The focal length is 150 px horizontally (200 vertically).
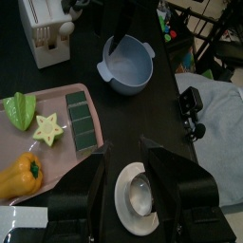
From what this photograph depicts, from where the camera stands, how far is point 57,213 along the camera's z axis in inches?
2.72

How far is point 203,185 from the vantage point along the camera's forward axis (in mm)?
72

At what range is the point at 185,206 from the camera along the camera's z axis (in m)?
0.071

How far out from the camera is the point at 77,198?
7.0 cm

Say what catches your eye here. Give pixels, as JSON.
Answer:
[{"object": "grey bowl", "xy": [128, 65]}, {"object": "bench", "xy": [160, 114]}, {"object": "pink tray", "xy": [57, 180]}, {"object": "spoon", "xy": [136, 195]}]

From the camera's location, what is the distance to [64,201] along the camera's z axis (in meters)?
0.070

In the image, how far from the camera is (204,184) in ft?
0.236

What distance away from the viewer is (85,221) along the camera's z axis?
0.069 m

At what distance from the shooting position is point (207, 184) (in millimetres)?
72
